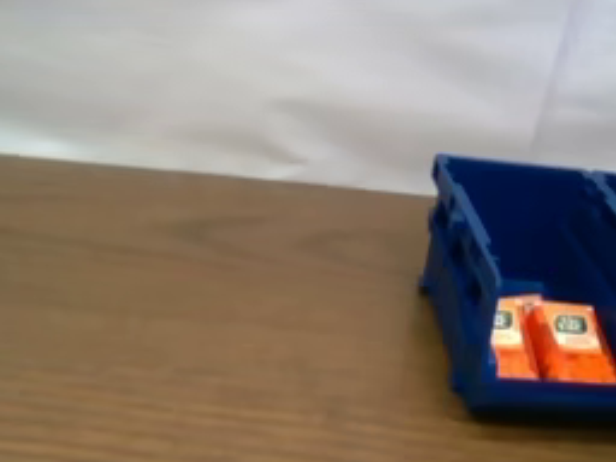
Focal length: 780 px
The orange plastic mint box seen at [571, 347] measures 38 mm across.
